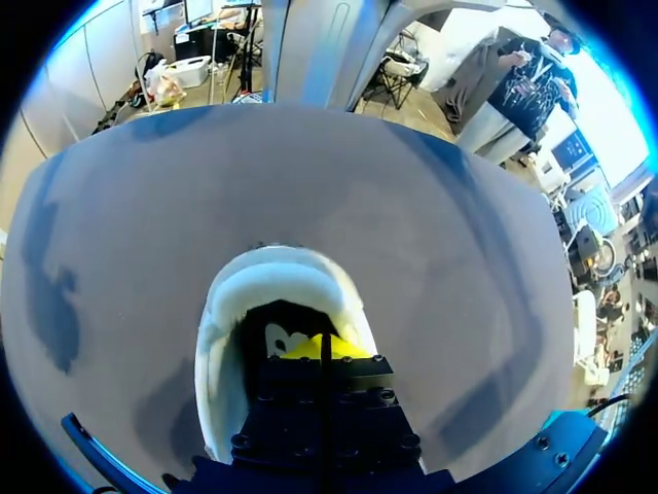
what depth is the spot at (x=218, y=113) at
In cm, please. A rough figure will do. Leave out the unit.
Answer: 22
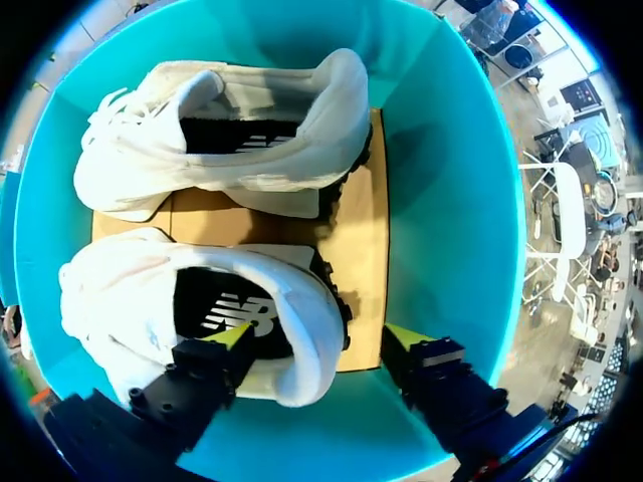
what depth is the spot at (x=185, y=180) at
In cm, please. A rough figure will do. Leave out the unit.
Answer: 10
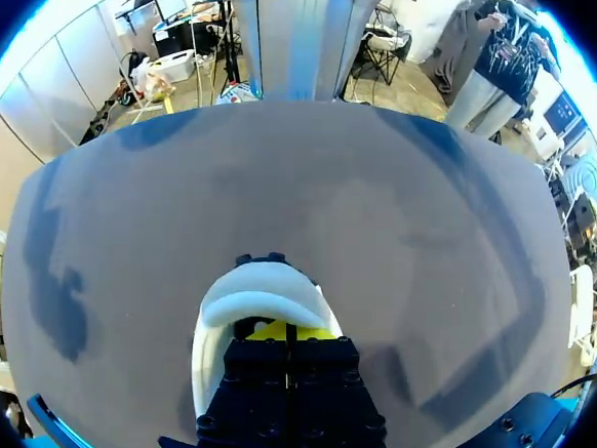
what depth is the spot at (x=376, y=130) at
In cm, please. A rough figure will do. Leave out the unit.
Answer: 27
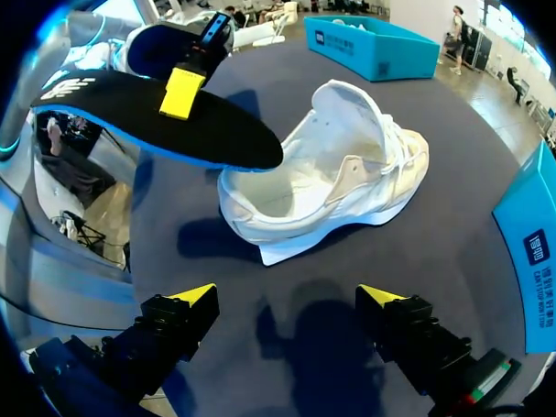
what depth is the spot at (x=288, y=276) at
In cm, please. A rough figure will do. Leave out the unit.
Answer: 22
